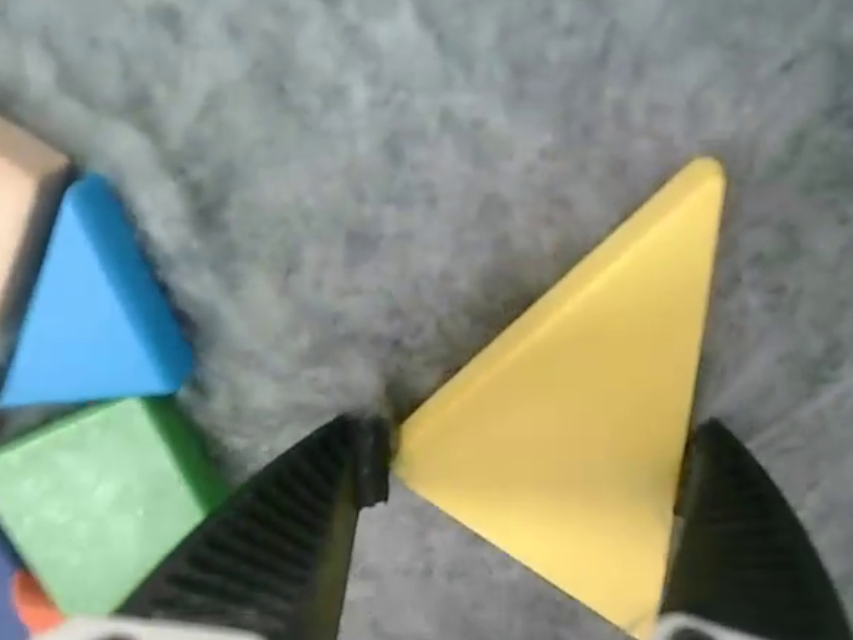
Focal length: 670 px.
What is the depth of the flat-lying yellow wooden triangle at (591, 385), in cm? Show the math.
True span ≈ 3.6 cm
Edges: (465, 365), (690, 401)
Span in pixels = sqrt((690 - 465)^2 + (401 - 365)^2) = 228 px
Depth = focal length * true span / span in pixels = 670 * 3.6 / 228 = 10.6 cm
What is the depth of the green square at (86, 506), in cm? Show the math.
True span ≈ 3.9 cm
Edges: (19, 551), (198, 432)
Span in pixels = sqrt((198 - 19)^2 + (551 - 432)^2) = 215 px
Depth = focal length * true span / span in pixels = 670 * 3.9 / 215 = 12.2 cm
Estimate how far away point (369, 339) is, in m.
0.109
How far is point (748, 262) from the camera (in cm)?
10.0
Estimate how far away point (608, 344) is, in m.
0.100
